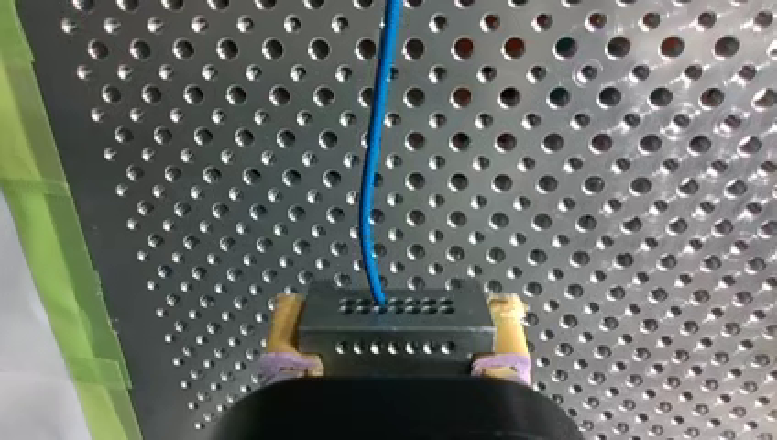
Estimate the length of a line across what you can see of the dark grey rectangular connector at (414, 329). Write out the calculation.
Real size ≈ 3.9 cm
Opposite edges: (299, 329), (493, 329)
Size in the image = 493 − 299 = 194 px
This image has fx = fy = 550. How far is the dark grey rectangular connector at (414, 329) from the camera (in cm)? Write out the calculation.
Depth = focal length × real size / size in the image = 550 × 3.9 / 194 = 11.1 cm
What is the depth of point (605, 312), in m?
0.28
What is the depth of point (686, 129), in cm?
23.1
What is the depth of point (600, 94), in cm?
23.1
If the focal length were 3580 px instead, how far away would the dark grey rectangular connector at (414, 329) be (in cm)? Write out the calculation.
Depth = focal length × real size / size in the image = 3580 × 3.9 / 194 = 72.0 cm
